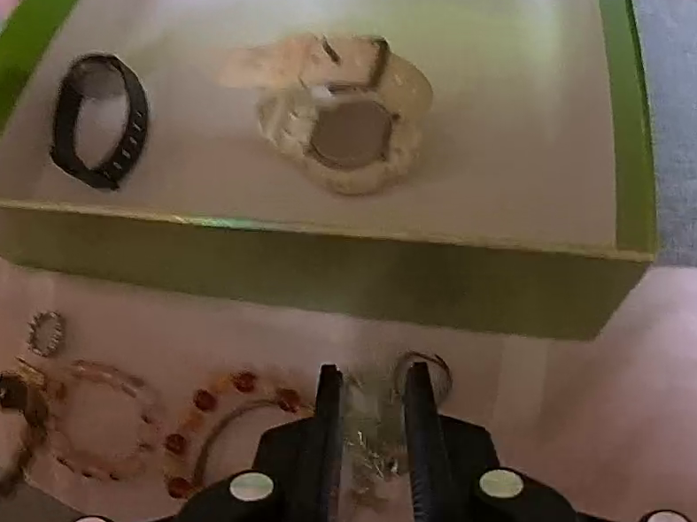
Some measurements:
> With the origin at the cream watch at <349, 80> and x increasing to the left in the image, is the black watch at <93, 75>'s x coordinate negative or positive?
positive
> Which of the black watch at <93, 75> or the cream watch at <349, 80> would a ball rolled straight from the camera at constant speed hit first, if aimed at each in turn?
the cream watch
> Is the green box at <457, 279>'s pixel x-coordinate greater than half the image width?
yes
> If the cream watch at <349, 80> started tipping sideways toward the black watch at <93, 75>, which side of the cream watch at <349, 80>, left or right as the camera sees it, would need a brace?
left
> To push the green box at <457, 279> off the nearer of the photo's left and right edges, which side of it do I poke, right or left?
left
